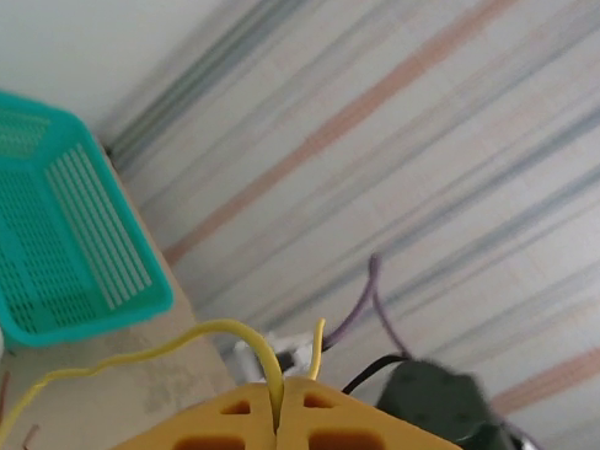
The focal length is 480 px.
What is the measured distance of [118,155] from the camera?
0.980 m

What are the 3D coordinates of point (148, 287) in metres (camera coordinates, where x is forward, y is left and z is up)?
(0.671, 0.217, -0.088)

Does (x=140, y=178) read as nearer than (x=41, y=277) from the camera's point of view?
No

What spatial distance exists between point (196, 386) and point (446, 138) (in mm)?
567

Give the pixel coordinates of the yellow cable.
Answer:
(114, 358)

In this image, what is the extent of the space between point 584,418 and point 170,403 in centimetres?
62.2

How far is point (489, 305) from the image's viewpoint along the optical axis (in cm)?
77.6

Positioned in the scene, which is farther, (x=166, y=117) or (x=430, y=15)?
(x=166, y=117)

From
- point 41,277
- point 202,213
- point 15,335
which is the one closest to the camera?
point 15,335

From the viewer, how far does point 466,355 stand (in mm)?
792

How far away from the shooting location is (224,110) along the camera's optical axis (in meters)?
0.910

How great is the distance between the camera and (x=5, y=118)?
632 mm

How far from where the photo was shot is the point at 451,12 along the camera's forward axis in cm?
77.3

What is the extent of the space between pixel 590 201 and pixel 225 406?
784mm

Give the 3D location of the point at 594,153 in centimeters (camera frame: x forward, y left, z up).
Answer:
(72.1, -42.8, 10.5)

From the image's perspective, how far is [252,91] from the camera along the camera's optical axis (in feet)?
2.917

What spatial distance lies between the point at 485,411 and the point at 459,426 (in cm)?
2.3

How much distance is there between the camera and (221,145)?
915mm
